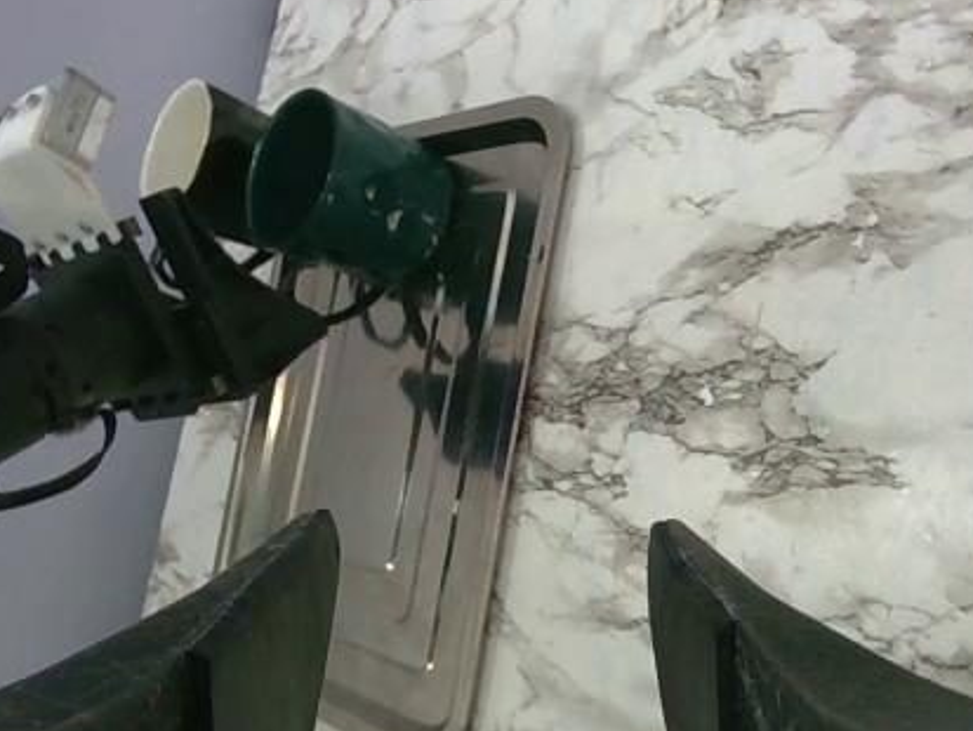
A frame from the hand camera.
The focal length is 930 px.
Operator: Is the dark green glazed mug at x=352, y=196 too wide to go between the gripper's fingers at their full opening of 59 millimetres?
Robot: yes
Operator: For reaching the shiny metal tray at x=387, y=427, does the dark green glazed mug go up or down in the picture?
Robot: down
